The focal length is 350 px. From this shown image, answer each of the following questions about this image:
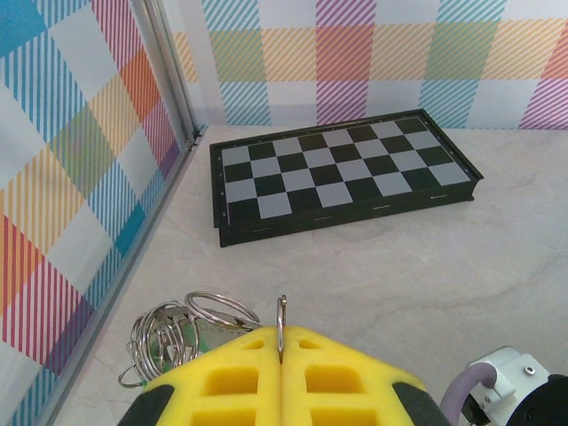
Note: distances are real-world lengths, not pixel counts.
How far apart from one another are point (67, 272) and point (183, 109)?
0.365m

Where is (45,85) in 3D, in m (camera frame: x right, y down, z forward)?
(-0.251, -0.138, 0.370)

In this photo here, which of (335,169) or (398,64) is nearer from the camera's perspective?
(335,169)

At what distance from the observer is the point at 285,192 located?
1.538ft

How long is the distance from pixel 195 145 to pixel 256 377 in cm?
63.3

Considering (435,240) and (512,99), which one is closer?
(435,240)

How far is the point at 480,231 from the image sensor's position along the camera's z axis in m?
0.446

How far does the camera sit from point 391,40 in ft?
1.746

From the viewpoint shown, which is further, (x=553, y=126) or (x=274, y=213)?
(x=553, y=126)

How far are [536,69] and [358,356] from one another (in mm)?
645

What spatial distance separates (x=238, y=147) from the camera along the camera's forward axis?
545 millimetres

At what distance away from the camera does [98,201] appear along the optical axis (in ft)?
1.530

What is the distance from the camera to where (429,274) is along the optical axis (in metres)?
0.410

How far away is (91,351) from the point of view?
1.262 ft

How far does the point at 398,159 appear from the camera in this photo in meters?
0.494

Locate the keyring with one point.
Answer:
(280,312)

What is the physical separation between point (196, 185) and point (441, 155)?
1.211ft

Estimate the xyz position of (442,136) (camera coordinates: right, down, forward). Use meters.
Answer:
(0.244, -0.117, 0.518)
